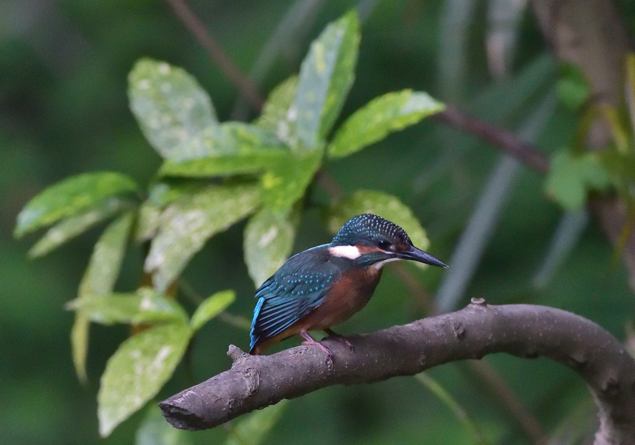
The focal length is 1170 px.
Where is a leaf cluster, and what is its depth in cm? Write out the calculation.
Pixel: (211, 202)
Edges: (72, 332), (358, 53)
Span in pixels = √((358 − 72)² + (332 − 53)²) = 400 px
Real span ≈ 27.8 cm
Distance = focal length × real span ÷ span in pixels = 1170 × 27.8 ÷ 400 = 81.3 cm
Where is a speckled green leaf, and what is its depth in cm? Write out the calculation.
Pixel: (100, 282)
Edges: (79, 378), (121, 215)
Span in pixels = √((121 − 79)² + (378 − 215)²) = 168 px
Real span ≈ 12.3 cm
Distance = focal length × real span ÷ span in pixels = 1170 × 12.3 ÷ 168 = 85.7 cm
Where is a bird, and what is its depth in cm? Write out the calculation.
Pixel: (329, 282)
Edges: (249, 345), (404, 231)
Span in pixels = √((404 − 249)² + (345 − 231)²) = 192 px
Real span ≈ 10.7 cm
Distance = focal length × real span ÷ span in pixels = 1170 × 10.7 ÷ 192 = 65.2 cm
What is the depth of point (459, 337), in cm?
65.7
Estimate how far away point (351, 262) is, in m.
0.647
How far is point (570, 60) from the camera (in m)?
0.965
